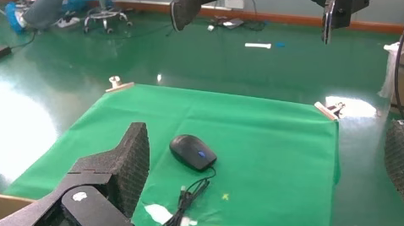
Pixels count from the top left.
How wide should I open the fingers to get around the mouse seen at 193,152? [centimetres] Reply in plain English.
Around 5.9 cm across.

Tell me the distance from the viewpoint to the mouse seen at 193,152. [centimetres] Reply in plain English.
Approximately 71.6 cm.

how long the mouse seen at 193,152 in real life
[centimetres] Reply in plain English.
Maybe 9.2 cm.

